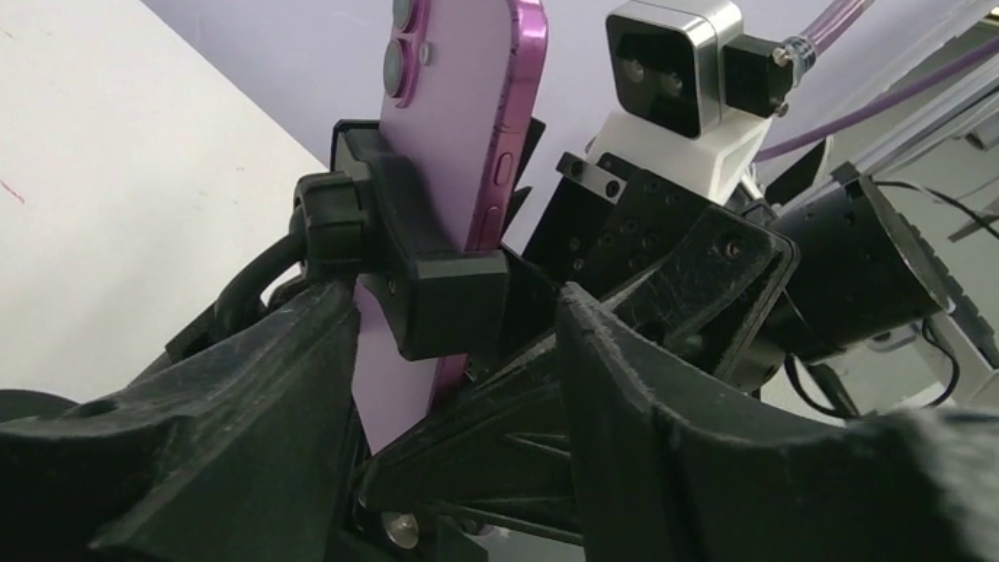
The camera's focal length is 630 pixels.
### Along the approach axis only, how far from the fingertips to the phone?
1.6 in

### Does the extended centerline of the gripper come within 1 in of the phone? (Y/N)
N

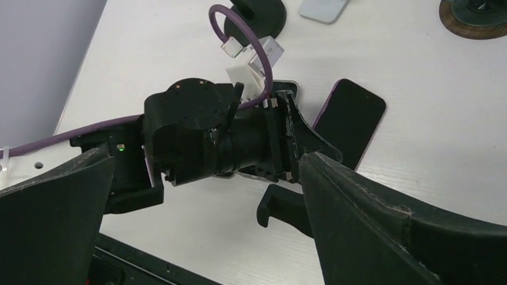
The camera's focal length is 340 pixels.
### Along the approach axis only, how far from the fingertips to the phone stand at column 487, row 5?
11.0 in

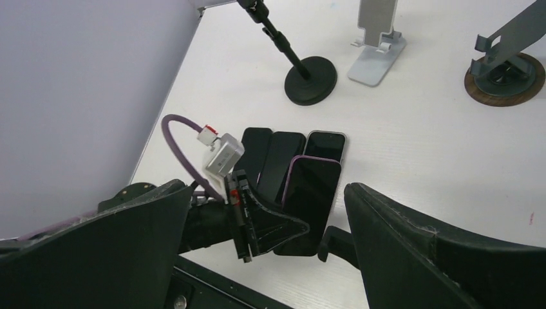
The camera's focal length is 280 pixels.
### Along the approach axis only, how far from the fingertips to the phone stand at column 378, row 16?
15.0 in

